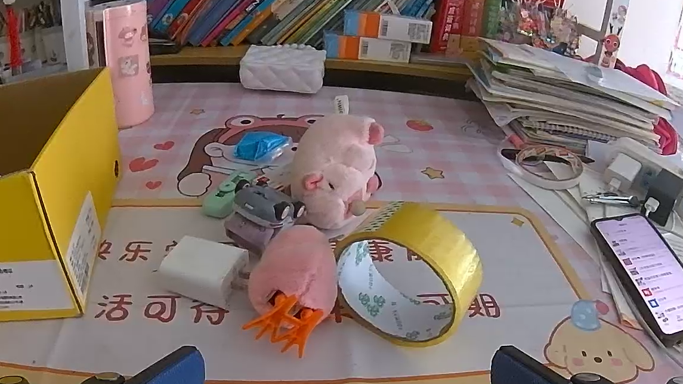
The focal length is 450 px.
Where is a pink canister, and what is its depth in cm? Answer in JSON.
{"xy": [126, 62], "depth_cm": 47.5}
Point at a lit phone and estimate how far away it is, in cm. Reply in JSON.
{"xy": [651, 277], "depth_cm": 34.5}
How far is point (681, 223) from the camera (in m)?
0.425
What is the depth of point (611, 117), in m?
0.522
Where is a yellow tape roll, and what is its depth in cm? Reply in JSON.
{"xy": [409, 289], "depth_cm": 33.6}
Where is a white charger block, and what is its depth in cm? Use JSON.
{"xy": [203, 276], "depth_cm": 28.9}
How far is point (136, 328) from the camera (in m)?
0.276
